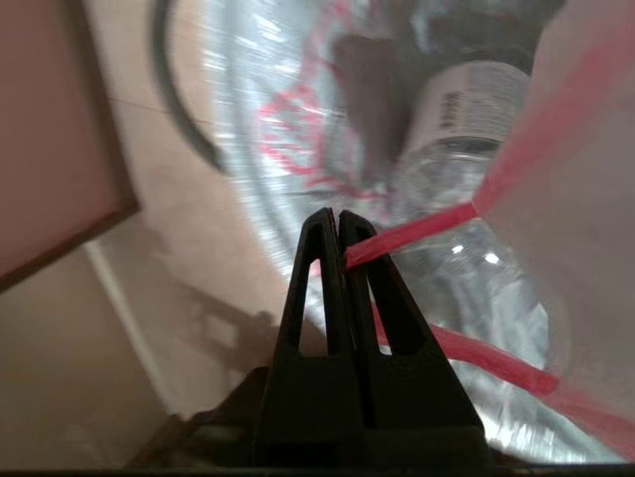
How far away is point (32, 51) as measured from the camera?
0.491 m

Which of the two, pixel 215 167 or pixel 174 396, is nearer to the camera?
pixel 215 167

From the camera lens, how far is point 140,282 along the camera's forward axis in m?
0.855

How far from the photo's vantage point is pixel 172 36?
49.4cm

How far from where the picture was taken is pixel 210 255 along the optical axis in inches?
26.66

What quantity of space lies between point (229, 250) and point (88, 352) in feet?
1.745

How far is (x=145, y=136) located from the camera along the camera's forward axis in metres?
0.608

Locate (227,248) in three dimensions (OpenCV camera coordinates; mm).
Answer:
(-139, 15, 644)

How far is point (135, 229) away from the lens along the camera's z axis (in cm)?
75.5

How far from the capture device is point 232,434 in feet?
1.531

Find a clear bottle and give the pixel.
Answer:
[461,165]

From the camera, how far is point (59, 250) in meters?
0.609

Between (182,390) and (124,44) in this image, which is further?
(182,390)

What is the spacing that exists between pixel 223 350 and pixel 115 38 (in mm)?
561

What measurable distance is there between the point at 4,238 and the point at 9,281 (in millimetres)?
67

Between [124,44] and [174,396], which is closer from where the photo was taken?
[124,44]

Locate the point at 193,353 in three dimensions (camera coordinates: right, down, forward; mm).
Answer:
(-268, 246, 897)

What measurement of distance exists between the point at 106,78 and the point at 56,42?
0.079 metres
